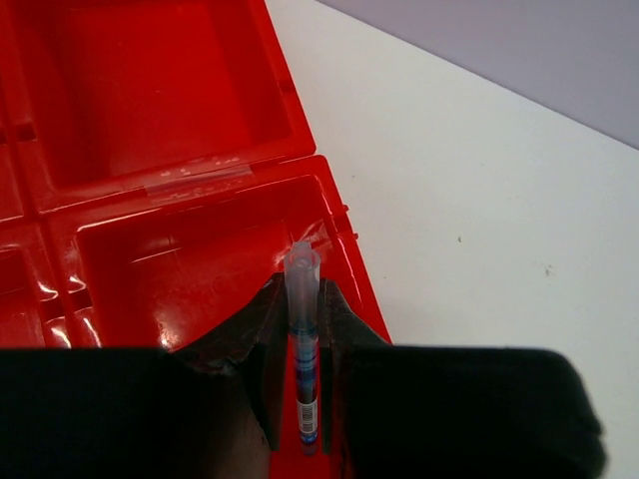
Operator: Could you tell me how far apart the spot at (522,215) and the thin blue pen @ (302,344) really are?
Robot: 24.2 centimeters
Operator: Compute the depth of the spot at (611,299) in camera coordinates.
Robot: 31.6 centimeters
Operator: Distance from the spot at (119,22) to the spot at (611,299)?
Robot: 41.7 centimeters
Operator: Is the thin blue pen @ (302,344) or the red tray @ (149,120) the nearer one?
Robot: the thin blue pen
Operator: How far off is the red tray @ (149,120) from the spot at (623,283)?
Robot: 38.4 centimeters
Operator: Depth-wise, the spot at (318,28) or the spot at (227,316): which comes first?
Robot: the spot at (227,316)
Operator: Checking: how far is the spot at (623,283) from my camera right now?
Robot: 32.3 centimeters
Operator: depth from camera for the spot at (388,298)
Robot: 26.4 centimeters
